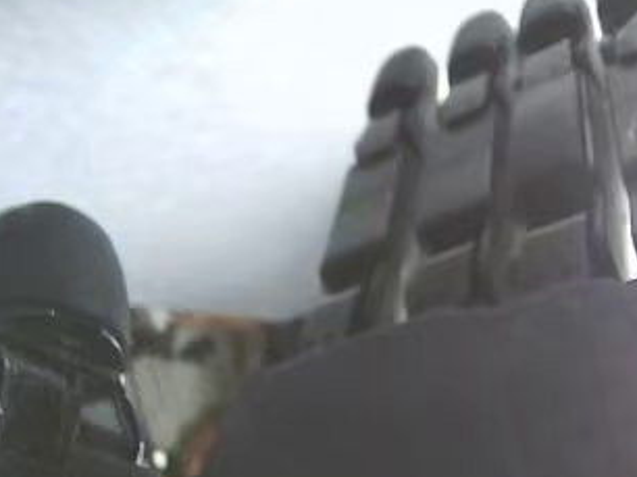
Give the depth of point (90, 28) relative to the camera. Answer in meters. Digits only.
0.242
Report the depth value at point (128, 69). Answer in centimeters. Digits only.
27.3
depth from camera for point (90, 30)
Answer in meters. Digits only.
0.243
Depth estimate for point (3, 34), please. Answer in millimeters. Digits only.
232
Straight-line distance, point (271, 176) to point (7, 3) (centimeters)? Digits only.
22.3
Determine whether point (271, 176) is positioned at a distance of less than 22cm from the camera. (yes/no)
no
